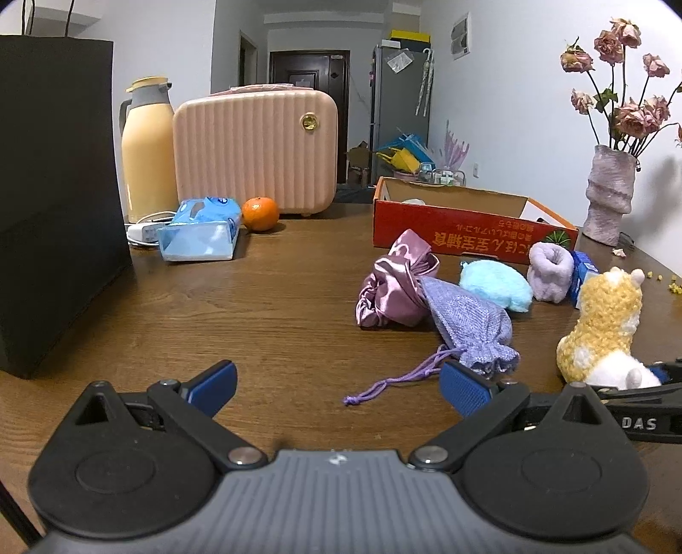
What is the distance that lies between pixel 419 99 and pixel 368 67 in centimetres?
189.5

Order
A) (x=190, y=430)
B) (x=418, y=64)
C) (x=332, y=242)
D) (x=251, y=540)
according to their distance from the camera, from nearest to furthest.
(x=251, y=540) < (x=190, y=430) < (x=332, y=242) < (x=418, y=64)

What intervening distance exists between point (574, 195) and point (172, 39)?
10.193 ft

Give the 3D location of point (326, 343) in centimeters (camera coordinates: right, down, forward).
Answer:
(-1.1, 4.9, 26.4)

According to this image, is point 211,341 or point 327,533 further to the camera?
point 211,341

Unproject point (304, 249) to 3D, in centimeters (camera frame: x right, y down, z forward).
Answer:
(-4.8, -4.8, 44.0)

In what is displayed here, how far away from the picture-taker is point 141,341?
0.247 m

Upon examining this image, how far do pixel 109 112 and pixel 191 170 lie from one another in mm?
229

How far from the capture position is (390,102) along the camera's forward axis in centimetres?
266.9

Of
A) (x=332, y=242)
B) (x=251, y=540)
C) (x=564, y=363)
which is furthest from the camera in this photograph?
(x=332, y=242)

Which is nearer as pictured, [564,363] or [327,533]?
[327,533]

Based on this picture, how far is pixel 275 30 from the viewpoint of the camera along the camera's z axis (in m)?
3.509

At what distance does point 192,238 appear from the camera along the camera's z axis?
381 millimetres

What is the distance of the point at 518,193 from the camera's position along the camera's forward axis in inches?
53.36

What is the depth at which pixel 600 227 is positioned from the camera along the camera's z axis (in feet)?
1.887

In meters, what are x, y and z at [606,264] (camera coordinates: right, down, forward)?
(0.527, -0.041, 0.463)

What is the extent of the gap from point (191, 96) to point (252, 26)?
5.654 feet

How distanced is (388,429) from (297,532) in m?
0.162

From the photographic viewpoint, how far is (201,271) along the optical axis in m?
0.375

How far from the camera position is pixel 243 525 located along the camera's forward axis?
1.53 inches

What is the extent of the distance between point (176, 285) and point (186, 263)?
0.065 meters

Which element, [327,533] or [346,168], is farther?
[346,168]

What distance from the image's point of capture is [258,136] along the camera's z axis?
493mm
